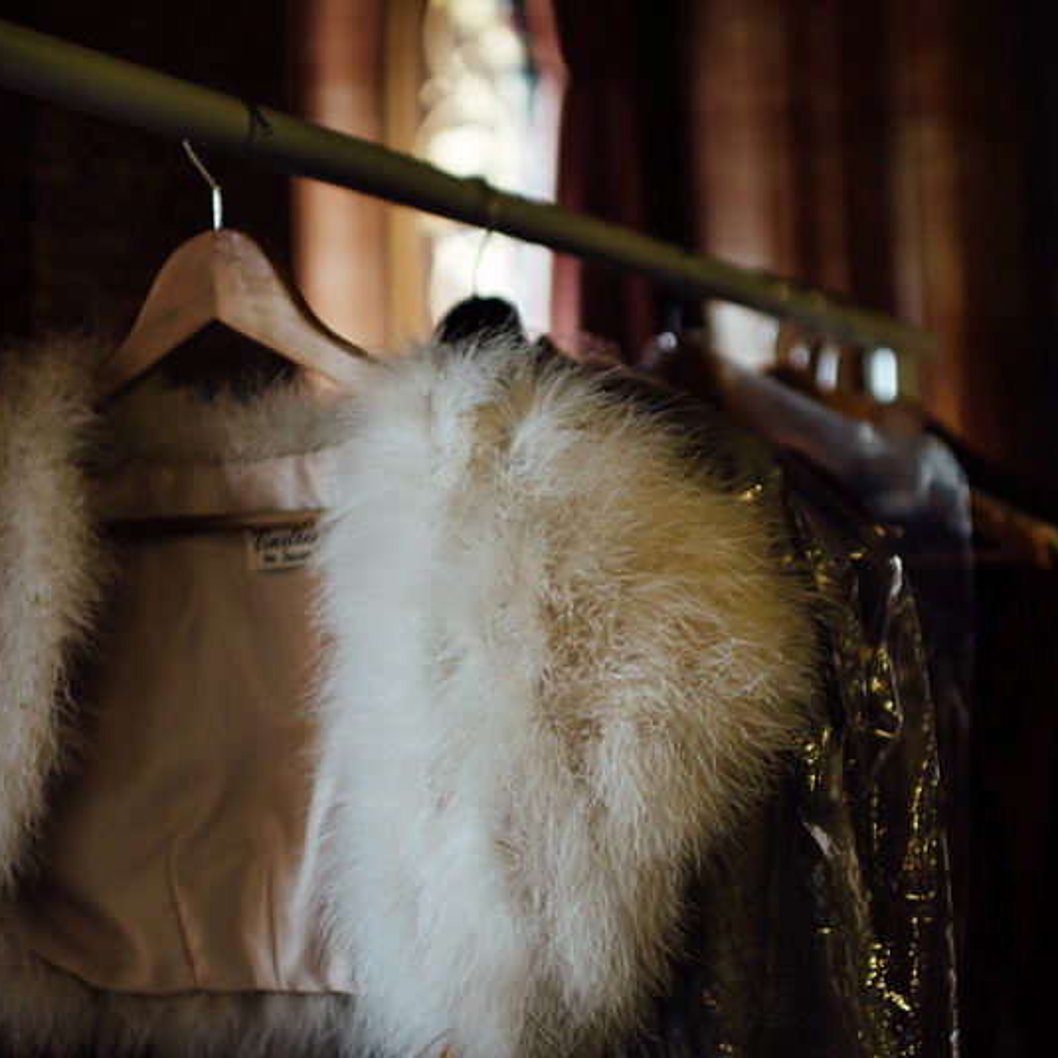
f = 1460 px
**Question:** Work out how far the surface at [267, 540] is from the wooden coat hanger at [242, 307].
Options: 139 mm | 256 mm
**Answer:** 139 mm

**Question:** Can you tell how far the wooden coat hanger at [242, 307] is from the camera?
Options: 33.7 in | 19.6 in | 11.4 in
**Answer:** 33.7 in

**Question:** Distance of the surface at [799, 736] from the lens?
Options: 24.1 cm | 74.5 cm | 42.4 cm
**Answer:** 74.5 cm

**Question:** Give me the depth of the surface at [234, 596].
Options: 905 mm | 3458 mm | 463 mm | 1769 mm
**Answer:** 905 mm

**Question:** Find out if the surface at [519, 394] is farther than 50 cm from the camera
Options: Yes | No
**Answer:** Yes

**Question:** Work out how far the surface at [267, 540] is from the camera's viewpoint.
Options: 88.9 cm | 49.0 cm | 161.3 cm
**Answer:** 88.9 cm

